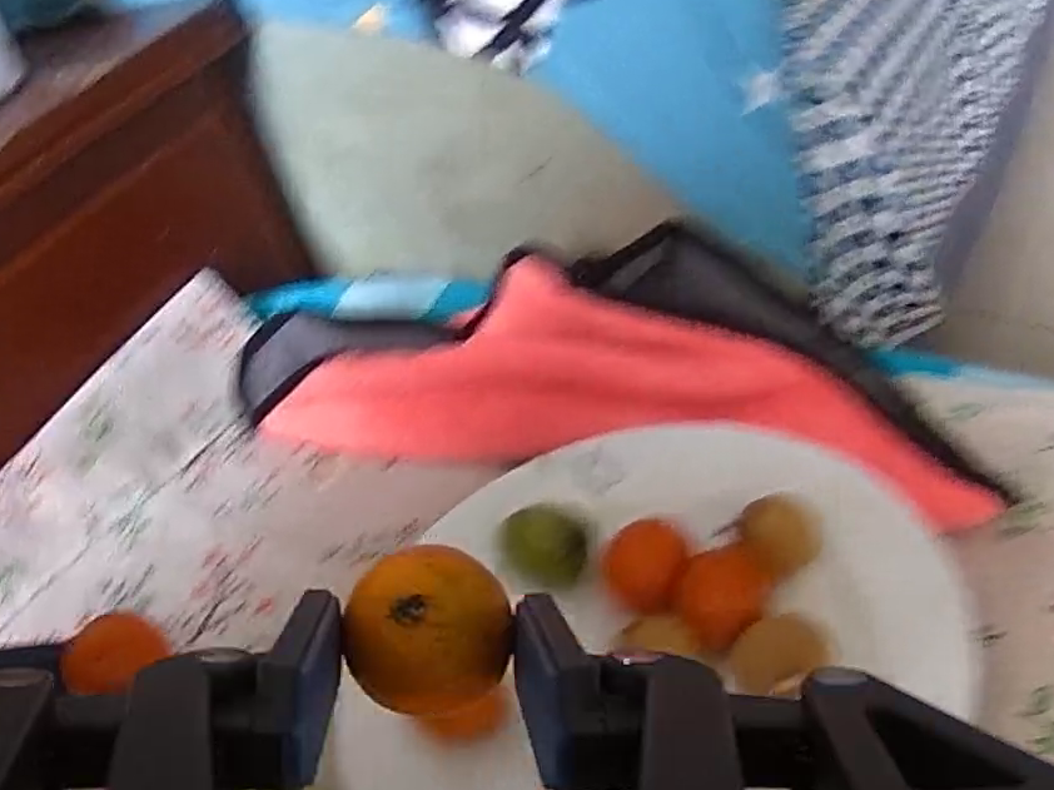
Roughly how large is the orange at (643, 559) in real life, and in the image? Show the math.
Real size ≈ 3.1 cm
Edge pixels: (623, 605), (662, 518)
Size in pixels = √((662 - 623)² + (605 - 518)²) = 95 px
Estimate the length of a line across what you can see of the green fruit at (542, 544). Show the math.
Real size ≈ 3.3 cm
Edge pixels: (498, 532), (587, 557)
Size in pixels = √((587 - 498)² + (557 - 532)²) = 92 px
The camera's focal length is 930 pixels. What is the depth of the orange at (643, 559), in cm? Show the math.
Distance from the camera = focal length × real size / size in pixels = 930 × 3.1 / 95 = 30.3 cm
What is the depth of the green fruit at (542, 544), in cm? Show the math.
Distance from the camera = focal length × real size / size in pixels = 930 × 3.3 / 92 = 33.4 cm
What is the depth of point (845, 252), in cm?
44.2
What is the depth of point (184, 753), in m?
0.074
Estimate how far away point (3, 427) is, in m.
0.452
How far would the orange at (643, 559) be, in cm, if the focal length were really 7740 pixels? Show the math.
Distance from the camera = focal length × real size / size in pixels = 7740 × 3.1 / 95 = 252.6 cm
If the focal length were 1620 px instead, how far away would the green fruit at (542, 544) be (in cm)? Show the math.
Distance from the camera = focal length × real size / size in pixels = 1620 × 3.3 / 92 = 58.1 cm
